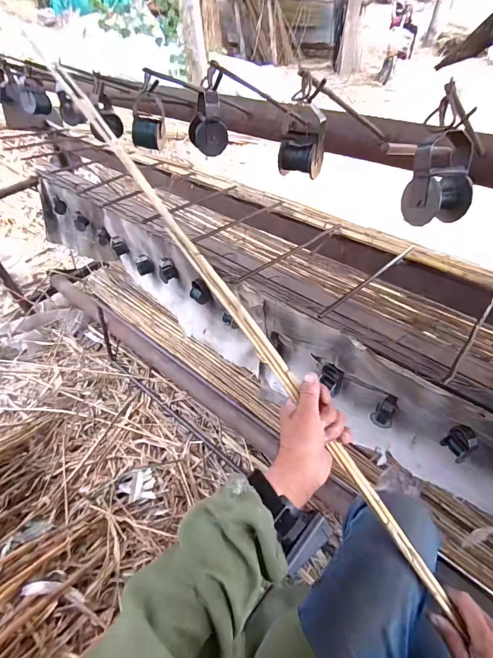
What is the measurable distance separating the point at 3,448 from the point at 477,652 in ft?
4.43

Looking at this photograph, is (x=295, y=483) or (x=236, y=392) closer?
(x=295, y=483)

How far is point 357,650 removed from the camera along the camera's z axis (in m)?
0.37

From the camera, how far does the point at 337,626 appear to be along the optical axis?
0.39 meters

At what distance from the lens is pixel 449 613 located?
380 mm

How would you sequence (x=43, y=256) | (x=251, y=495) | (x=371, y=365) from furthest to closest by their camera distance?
1. (x=43, y=256)
2. (x=371, y=365)
3. (x=251, y=495)

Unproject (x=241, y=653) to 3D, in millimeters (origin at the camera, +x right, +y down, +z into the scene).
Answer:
(-6, 398, 425)

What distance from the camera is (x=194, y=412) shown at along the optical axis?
141.3cm

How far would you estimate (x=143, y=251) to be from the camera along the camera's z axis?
126.0 cm

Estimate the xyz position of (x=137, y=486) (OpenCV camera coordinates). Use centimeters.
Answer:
(-35.3, 50.7, 111.7)

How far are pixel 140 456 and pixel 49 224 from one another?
1.22 m

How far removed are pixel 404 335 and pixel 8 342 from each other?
1752mm

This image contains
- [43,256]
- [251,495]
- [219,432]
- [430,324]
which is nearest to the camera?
[251,495]

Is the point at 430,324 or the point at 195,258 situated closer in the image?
the point at 195,258

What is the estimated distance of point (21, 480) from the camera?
119.5 centimetres

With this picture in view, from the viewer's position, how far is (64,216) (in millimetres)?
1590

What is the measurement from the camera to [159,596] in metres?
0.29

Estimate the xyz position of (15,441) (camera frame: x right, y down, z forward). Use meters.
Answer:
(-0.849, 0.413, 1.271)

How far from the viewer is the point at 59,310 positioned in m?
1.82

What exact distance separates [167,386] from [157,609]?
1245 mm

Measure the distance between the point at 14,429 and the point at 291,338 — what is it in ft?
3.90

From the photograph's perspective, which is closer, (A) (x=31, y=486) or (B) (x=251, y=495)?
(B) (x=251, y=495)

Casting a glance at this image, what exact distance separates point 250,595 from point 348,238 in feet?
2.13
